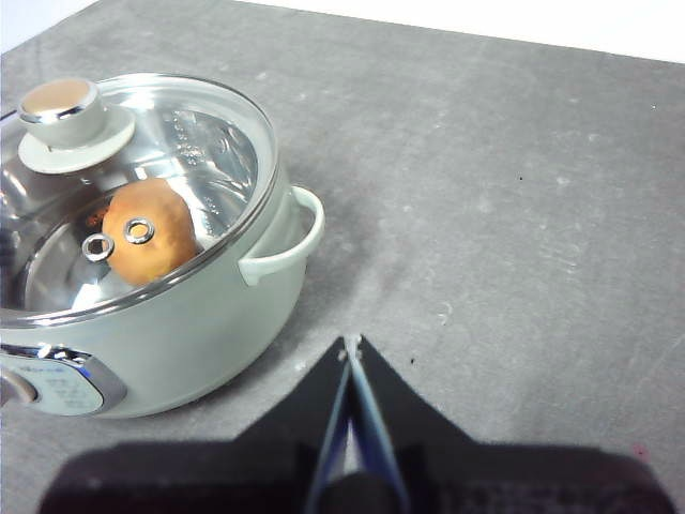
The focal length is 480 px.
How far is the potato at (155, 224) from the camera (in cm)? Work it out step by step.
Real size ≈ 5.8 cm
Endpoints: (114, 246), (188, 208)
Apparent size = √((188 − 114)² + (246 − 208)²) = 83 px
Depth = focal length × real size ÷ apparent size = 480 × 5.8 ÷ 83 = 33.5 cm
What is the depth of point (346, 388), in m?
0.108
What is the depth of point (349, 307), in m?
0.405
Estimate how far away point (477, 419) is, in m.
0.338
